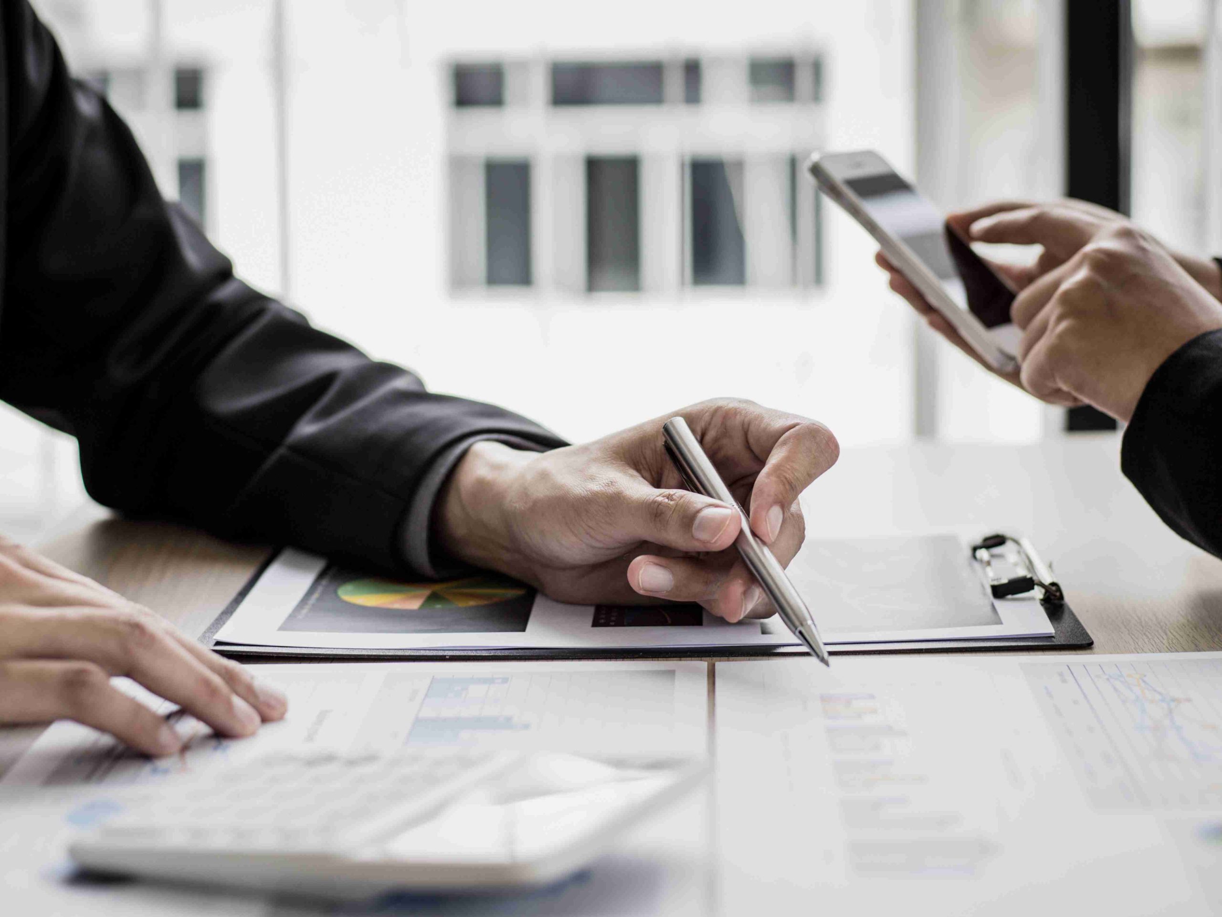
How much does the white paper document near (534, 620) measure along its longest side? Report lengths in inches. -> That's around 11.7 in.
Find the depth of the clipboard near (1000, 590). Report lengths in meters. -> That's 0.638 m.
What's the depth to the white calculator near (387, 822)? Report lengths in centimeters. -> It's 44.3 cm away.
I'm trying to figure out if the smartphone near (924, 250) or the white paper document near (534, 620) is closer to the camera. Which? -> It's the white paper document.
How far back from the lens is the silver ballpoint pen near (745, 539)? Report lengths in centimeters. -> It's roughly 59.7 cm from the lens.
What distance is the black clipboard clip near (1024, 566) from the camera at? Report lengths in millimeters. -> The black clipboard clip near (1024, 566) sits about 664 mm away.
